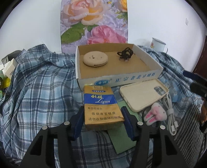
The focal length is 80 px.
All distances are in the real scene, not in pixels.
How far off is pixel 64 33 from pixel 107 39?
18.3 cm

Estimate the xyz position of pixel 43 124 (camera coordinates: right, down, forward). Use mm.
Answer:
(-121, 76, 114)

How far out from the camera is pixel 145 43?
0.457 metres

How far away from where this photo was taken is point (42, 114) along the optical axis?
5.07 inches

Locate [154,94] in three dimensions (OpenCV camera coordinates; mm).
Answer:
(134, 19, 178)

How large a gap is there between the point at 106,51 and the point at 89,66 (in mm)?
116

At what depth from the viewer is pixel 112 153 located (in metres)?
0.091

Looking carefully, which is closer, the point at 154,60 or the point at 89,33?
the point at 154,60

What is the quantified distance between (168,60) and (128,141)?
19.45 inches

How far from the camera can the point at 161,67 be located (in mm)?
191

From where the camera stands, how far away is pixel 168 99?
0.480 ft

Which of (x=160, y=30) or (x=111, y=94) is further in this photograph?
(x=160, y=30)

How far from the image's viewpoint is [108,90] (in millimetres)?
154

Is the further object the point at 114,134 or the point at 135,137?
the point at 114,134

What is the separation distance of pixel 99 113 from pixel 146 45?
0.607 m

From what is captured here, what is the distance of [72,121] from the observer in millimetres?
82

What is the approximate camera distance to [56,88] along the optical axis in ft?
0.543
